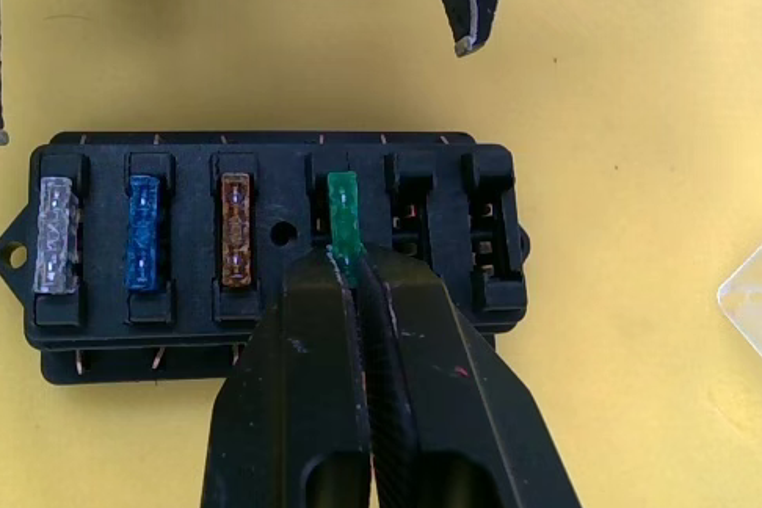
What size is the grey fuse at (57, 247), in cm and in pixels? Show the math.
Actual span ≈ 2.0 cm
Endpoints: (55, 294), (61, 177)
Apparent span = √((61 − 55)² + (294 − 177)²) = 117 px
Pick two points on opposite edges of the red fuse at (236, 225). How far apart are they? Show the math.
Actual span ≈ 2.0 cm
Endpoints: (236, 174), (236, 287)
Apparent span = 287 − 174 = 113 px
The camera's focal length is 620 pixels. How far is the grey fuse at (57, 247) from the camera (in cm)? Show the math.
Depth = focal length × actual span ÷ apparent span = 620 × 2.0 ÷ 117 = 10.6 cm
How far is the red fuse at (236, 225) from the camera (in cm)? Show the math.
Depth = focal length × actual span ÷ apparent span = 620 × 2.0 ÷ 113 = 11.0 cm
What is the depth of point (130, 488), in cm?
12.2
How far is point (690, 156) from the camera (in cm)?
15.3
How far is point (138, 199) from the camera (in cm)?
10.7
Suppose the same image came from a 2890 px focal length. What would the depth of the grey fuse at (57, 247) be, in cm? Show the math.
Depth = focal length × actual span ÷ apparent span = 2890 × 2.0 ÷ 117 = 49.4 cm
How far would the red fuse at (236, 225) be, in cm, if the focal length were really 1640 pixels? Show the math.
Depth = focal length × actual span ÷ apparent span = 1640 × 2.0 ÷ 113 = 29.0 cm
